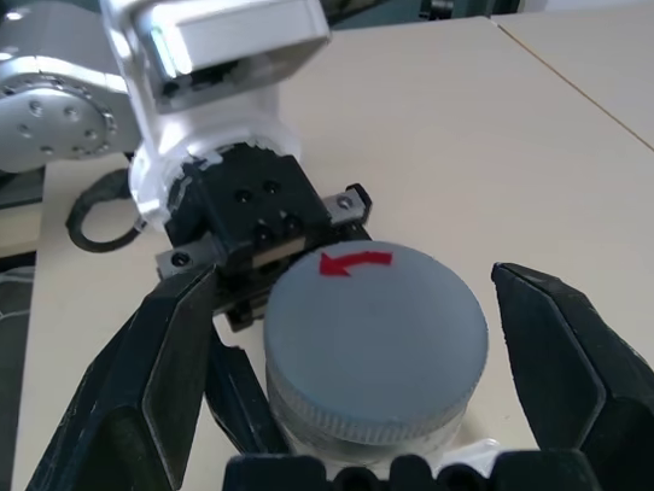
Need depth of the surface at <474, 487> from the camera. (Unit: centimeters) 6.2 centimeters
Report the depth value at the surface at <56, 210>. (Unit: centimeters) 42.6 centimeters
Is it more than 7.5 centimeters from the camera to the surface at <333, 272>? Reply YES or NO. YES
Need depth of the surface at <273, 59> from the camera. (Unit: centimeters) 14.1 centimeters
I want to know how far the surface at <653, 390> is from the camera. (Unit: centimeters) 7.7 centimeters
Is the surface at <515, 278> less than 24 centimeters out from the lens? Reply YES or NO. YES
